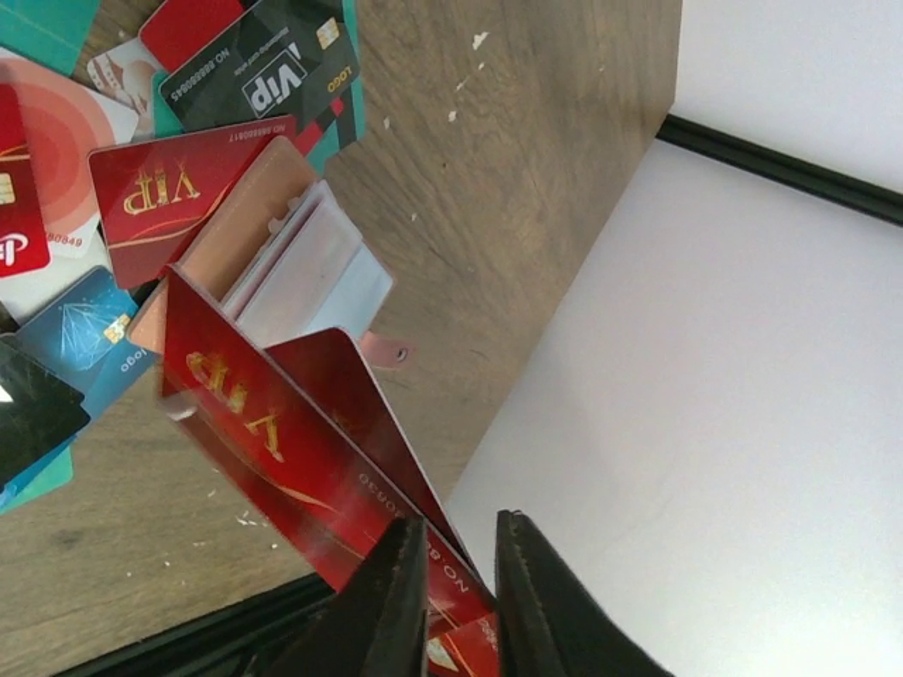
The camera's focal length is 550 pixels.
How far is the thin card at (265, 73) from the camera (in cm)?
23.1
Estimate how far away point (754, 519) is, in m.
0.725
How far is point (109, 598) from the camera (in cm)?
28.9
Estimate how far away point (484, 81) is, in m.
0.353
